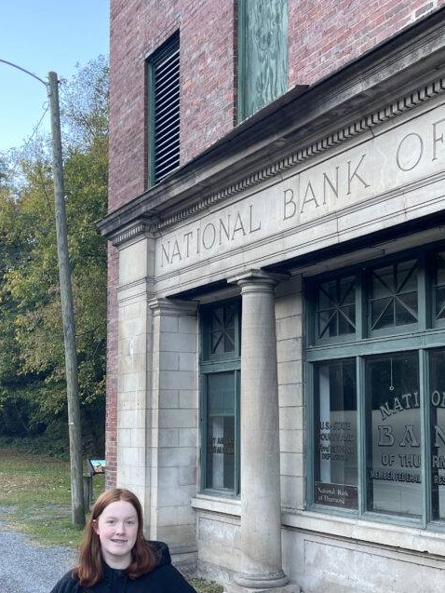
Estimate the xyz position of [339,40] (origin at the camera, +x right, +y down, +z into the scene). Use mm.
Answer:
(1235, -2674, 7799)

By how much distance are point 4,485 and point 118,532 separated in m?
20.7

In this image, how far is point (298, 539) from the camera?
7997 mm

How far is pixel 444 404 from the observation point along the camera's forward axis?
6690 millimetres

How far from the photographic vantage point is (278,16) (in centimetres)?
911

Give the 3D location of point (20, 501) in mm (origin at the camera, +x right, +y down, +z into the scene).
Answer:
(-5139, 5203, 18203)

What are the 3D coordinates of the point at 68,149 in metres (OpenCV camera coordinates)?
(-5.92, -5.62, 28.89)

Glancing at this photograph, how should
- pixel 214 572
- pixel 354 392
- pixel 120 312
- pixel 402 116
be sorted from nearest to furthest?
1. pixel 402 116
2. pixel 354 392
3. pixel 214 572
4. pixel 120 312

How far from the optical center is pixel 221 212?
9208mm

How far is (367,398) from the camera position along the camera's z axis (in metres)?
7.56

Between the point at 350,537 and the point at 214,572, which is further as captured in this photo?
the point at 214,572

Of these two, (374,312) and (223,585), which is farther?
(223,585)

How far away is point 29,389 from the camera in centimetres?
3310

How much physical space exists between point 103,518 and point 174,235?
24.8ft

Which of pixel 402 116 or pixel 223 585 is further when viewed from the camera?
pixel 223 585

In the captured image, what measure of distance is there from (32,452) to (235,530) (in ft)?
92.4

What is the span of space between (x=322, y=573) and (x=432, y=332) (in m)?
2.95

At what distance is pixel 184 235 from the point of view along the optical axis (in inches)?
394

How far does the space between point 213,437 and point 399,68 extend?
579cm

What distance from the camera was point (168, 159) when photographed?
36.8ft

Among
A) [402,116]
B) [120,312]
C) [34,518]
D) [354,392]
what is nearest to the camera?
[402,116]

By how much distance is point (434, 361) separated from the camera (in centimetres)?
684

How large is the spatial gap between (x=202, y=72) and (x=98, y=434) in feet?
78.9
